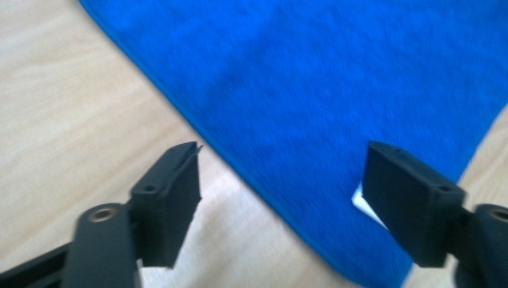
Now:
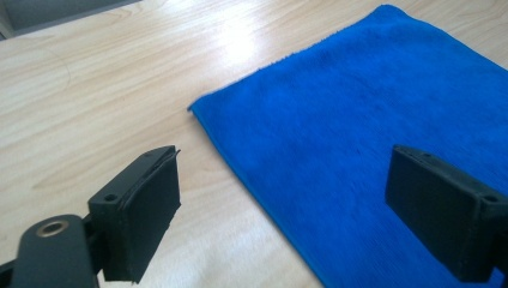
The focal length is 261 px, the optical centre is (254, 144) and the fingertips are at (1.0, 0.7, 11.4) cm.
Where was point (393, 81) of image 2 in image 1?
out of view
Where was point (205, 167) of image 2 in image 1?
[79, 39]
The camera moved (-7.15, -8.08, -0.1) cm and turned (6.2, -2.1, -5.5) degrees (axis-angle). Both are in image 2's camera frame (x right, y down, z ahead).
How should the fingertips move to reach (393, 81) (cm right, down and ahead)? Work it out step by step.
Same point in image 1: out of view, so can't triangulate
Depth ~ 25.2 cm
Right of the camera ~ 13.6 cm
Down from the camera ~ -6.1 cm
From the fingertips = (right, down, depth) - fingertips = (13.6, -6.1, 25.2) - (1.0, 0.7, 11.4) = (12.6, -6.8, 13.8) cm
Between the fingers? no
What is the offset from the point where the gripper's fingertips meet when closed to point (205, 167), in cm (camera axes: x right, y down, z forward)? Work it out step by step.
Same point in image 1: (79, 39)
Lens distortion: small
Corrected for the turn = (79, 39) rotated by (-6.2, 2.1, 5.5) degrees = (108, 58)
Parallax in y = 58 - 167 = -109 px
Pixels from centre = 58 - 144 = -86 px
Depth = (focal length * move down - pixels from centre * move ahead) / parallax = (261 * (-8.08) - (-86) * (-0.1)) / (-109) = (-2108.88 - 8.6) / (-109) = -2117.48 / (-109) = 19.4 cm
Right of the camera = (x - centre x) * depth / focal length = (205 - 254) * 19.4 / 261 = -3.6 cm
Down from the camera = (y - centre y) * depth / focal length = (167 - 144) * 19.4 / 261 = 1.7 cm
From the fingertips = (right, down, depth) - fingertips = (-3.6, 1.7, 19.4) - (1.0, 0.7, 11.4) = (-4.6, 1.0, 8.0) cm
Between the fingers? no
